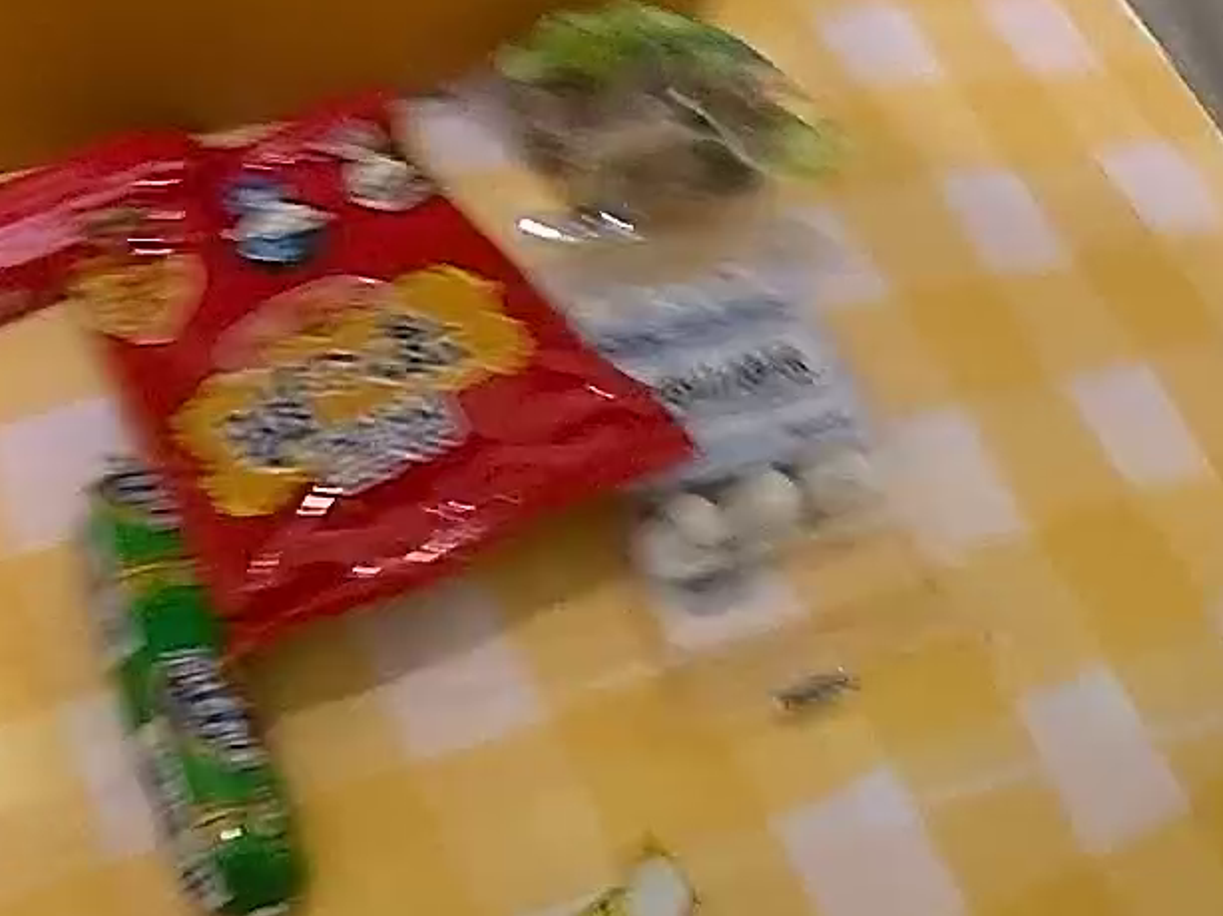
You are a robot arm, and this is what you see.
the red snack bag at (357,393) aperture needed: 8 cm
